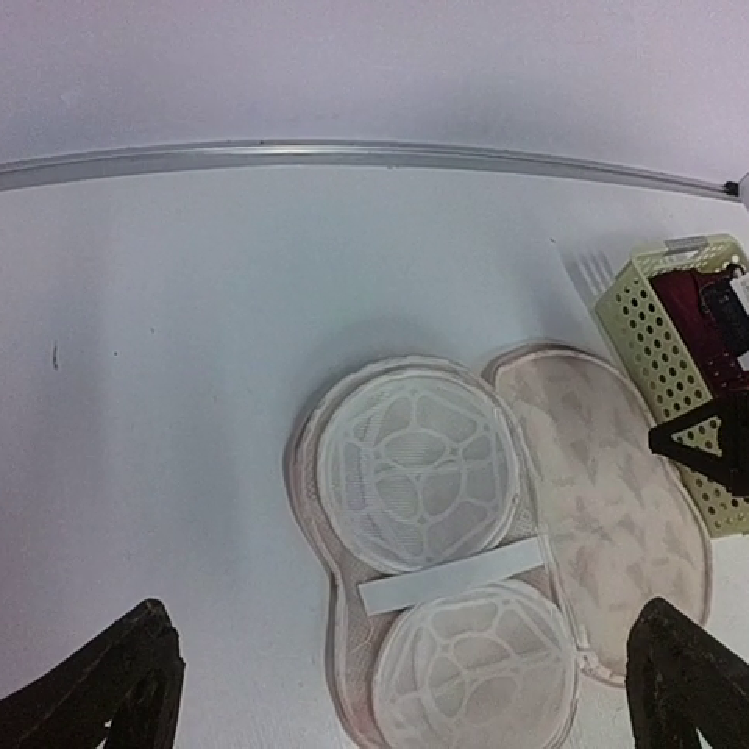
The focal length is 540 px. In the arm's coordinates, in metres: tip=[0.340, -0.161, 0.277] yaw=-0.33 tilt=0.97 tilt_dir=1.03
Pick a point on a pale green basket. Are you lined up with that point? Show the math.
Pale green basket: at (643, 334)
Where the gripper would land if lowered straight down: (287, 631)
Error right in the picture ~ 0.294 m
Error up in the picture ~ 0.251 m
Picture right, in the arm's axes = (cos(yaw), sin(yaw)) = (cos(-0.33), sin(-0.33)) = (0.946, -0.324)
Picture up, in the arm's axes = (-sin(yaw), cos(yaw)) = (0.324, 0.946)
Move = error right * picture right + error up * picture up = 0.294 * (0.946, -0.324) + 0.251 * (0.324, 0.946) = (0.359, 0.142) m
Target = tip + move = (0.340, -0.161) + (0.359, 0.142) = (0.699, -0.019) m
Distance to move = sqrt(0.359**2 + 0.142**2) = 0.386 m
Lined up (within 0.02 m)? 0.386 >= 0.02, so no
